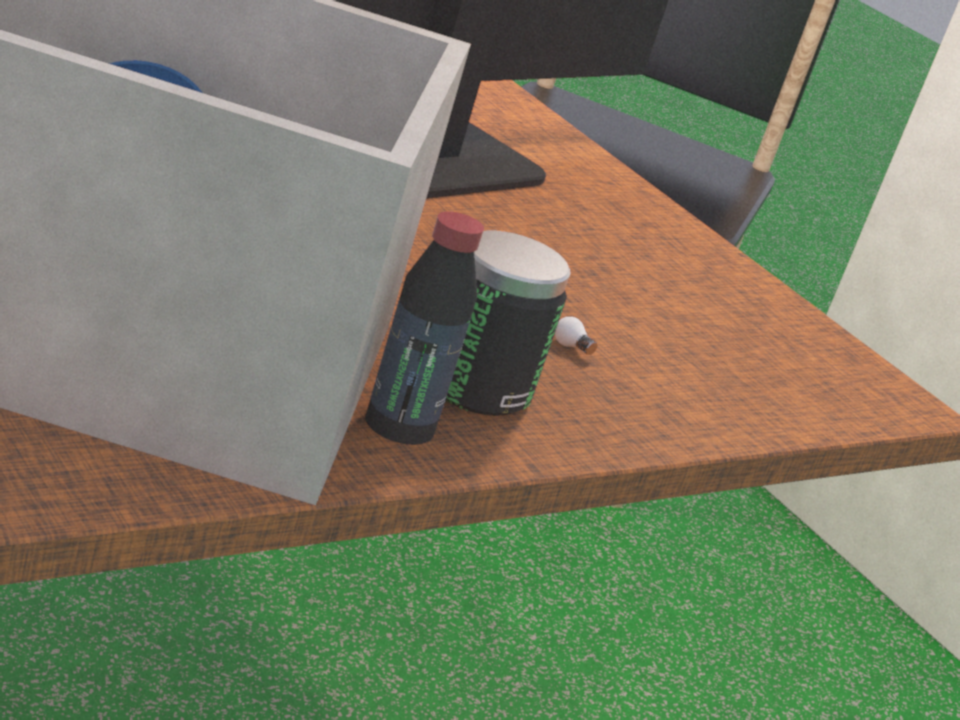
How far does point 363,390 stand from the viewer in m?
1.112

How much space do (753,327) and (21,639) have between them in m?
0.958

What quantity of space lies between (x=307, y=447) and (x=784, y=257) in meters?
2.854

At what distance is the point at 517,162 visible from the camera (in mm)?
1564

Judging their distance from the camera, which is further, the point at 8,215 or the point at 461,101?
the point at 461,101

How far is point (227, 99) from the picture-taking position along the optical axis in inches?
44.61

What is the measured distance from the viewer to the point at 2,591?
76.40 inches

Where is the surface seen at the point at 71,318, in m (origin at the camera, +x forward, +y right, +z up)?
(0.940, -0.233, 0.024)

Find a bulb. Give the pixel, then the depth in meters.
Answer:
(574, 335), 1.247 meters

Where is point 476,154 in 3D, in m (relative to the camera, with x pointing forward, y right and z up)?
(1.551, -0.003, 0.193)

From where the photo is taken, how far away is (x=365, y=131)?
113.1cm

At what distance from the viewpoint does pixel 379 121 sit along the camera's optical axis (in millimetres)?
1127

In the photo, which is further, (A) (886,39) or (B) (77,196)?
(A) (886,39)

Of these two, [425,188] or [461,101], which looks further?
[461,101]

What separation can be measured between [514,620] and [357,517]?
3.984ft

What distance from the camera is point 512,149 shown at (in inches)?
62.68

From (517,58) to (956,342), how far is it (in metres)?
1.074

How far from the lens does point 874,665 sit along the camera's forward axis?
2328mm
